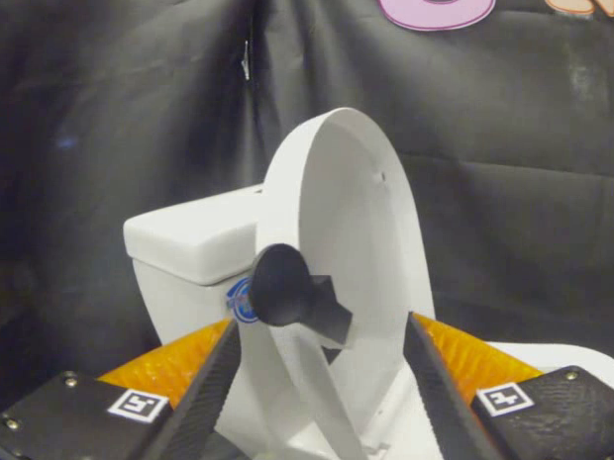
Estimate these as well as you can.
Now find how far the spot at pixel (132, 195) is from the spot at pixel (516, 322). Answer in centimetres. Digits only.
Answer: 86.8
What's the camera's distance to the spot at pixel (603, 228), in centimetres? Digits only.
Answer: 46.4
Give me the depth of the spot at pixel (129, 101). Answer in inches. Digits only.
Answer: 18.5
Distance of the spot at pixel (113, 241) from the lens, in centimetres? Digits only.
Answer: 48.6
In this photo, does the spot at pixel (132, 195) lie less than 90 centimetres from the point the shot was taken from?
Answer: Yes.
